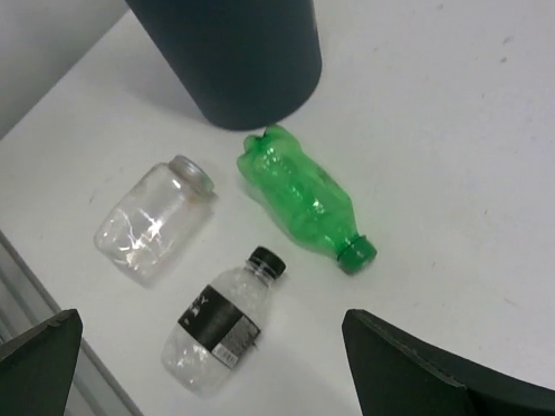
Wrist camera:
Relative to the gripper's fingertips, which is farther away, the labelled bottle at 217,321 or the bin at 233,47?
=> the bin
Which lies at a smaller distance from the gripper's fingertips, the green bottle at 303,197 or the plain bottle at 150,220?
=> the green bottle
